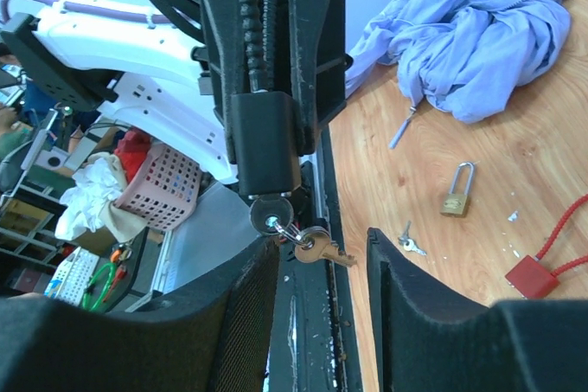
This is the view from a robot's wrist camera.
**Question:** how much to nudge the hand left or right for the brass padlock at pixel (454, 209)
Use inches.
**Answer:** Should be 5.5 inches to the right.

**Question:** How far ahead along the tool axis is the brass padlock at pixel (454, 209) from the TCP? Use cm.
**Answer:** Roughly 18.2 centimetres.

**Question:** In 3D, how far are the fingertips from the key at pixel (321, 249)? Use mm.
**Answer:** It's 19 millimetres.

